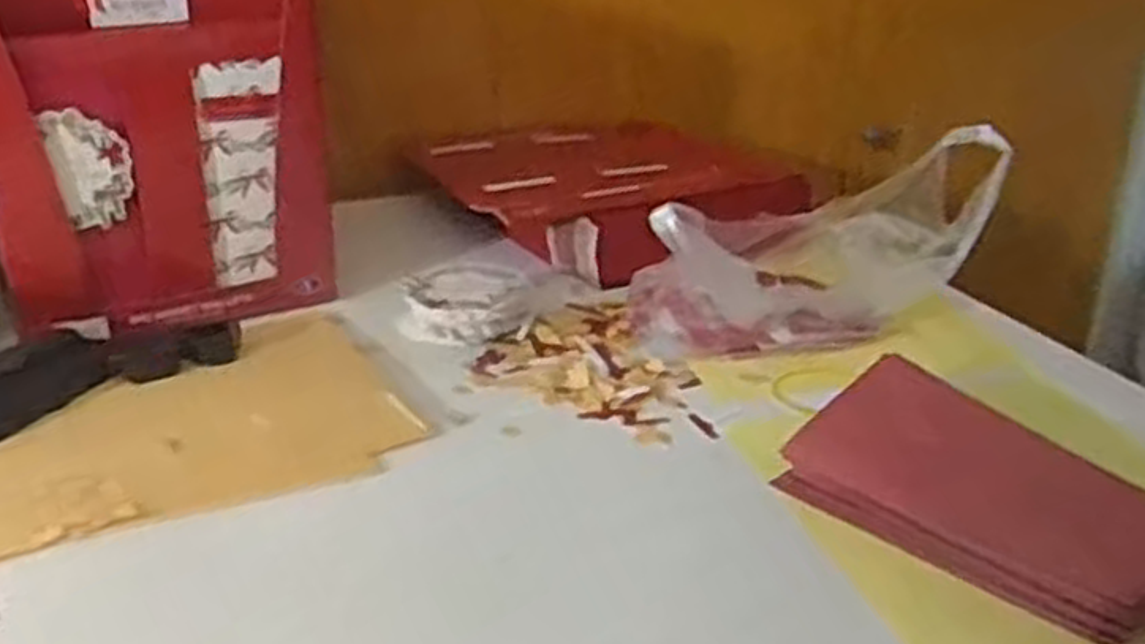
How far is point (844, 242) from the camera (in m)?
0.669
